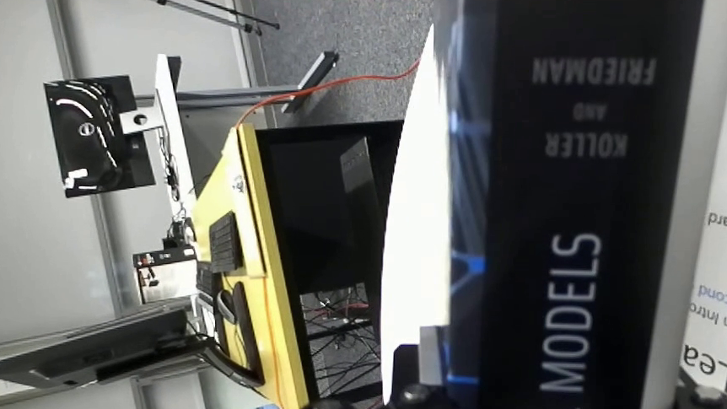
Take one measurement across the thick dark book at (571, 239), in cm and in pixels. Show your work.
Actual size ≈ 4.5 cm
Opposite edges: (452, 239), (698, 239)
Size in pixels = 698 − 452 = 246 px
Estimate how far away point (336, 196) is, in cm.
167.6
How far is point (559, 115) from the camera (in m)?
0.098
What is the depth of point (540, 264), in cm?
10.8
